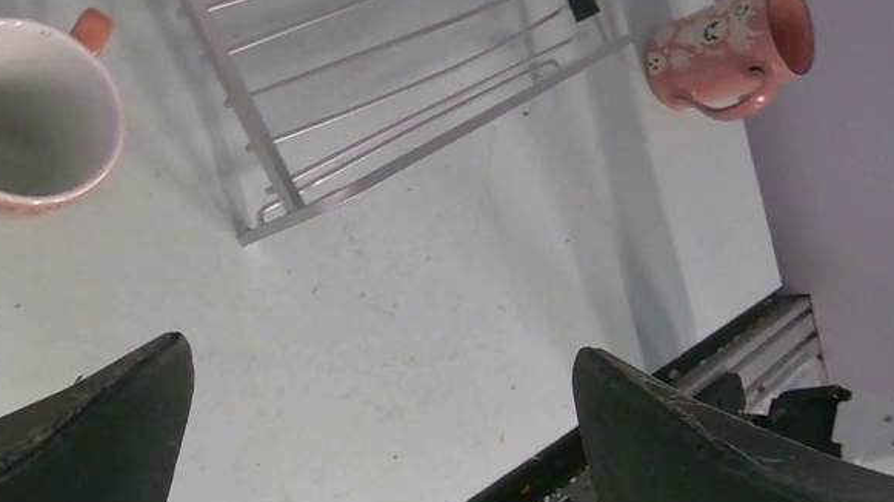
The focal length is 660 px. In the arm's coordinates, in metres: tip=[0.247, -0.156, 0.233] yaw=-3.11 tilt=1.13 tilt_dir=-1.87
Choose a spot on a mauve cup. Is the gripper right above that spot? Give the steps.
Mauve cup: at (17, 113)
Going straight down, the gripper lands at: (124, 371)
Offset right in the image ~ -0.058 m
Offset up in the image ~ 0.114 m
Image right, in the arm's axes = (cos(yaw), sin(yaw)) = (cos(-3.11), sin(-3.11)) = (-1.000, -0.032)
Image up, in the arm's axes = (-sin(yaw), cos(yaw)) = (0.032, -1.000)
Move = offset right * image right + offset up * image up = -0.058 * (-1.000, -0.032) + 0.114 * (0.032, -1.000) = (0.062, -0.112) m
Target = tip + move = (0.247, -0.156) + (0.062, -0.112) = (0.309, -0.268) m
Length of the move = sqrt(0.062**2 + (-0.112)**2) = 0.128 m
Lined up (within 0.02 m)? 0.128 >= 0.02, so no
